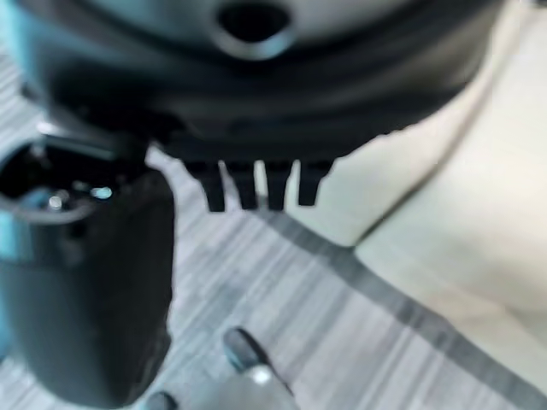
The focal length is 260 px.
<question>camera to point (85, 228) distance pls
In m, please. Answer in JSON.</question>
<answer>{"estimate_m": 0.053}</answer>
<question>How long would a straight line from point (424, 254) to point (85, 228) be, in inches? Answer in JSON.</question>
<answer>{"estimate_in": 15.1}</answer>
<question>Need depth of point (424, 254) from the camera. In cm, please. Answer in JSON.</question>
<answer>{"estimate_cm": 34.6}</answer>
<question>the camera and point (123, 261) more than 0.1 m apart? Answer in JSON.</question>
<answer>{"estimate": false}</answer>
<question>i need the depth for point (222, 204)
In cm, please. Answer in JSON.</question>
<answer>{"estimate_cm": 13.1}</answer>
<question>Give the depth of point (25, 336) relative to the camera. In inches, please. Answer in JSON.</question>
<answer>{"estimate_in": 2.7}</answer>
